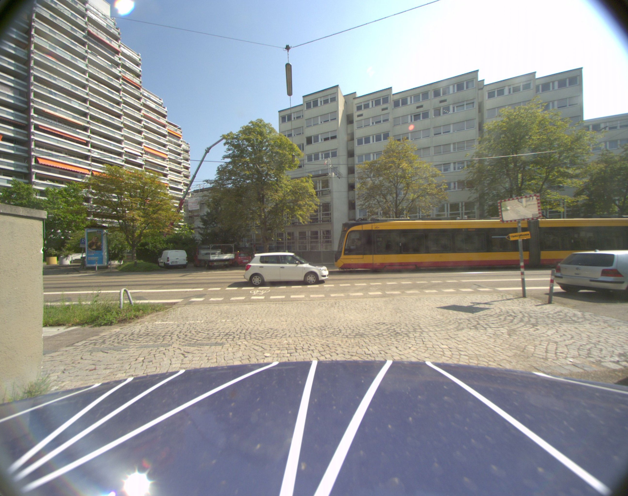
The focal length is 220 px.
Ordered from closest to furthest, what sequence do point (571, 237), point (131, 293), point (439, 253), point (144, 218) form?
point (131, 293) < point (439, 253) < point (571, 237) < point (144, 218)

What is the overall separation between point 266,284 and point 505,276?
13.0 meters

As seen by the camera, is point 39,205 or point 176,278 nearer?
point 176,278

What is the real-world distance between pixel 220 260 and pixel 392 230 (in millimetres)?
14261

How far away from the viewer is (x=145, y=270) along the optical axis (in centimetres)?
1904

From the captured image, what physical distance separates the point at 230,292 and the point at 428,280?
9.89 metres

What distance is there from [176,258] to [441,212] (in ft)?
123

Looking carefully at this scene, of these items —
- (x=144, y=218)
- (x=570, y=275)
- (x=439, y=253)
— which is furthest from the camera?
(x=144, y=218)

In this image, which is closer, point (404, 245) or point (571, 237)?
point (404, 245)

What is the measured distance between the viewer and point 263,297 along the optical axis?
27.8 feet

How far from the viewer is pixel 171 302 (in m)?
8.02

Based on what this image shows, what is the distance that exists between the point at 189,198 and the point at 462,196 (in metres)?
41.7

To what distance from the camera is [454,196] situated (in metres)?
31.3

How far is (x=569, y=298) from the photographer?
723cm

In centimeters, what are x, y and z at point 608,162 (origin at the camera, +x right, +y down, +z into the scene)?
(3052, -916, 2297)

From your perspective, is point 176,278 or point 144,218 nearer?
point 176,278

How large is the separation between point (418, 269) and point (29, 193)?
166 feet

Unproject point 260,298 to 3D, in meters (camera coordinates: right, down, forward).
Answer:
(-2.05, 1.81, 8.26)

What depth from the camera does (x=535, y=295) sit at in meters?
7.97

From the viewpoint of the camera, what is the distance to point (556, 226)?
14600mm

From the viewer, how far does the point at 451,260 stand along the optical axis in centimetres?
1415

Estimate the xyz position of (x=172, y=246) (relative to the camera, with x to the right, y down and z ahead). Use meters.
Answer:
(-17.07, -0.42, 26.36)

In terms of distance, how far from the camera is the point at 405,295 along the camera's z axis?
8.41 meters
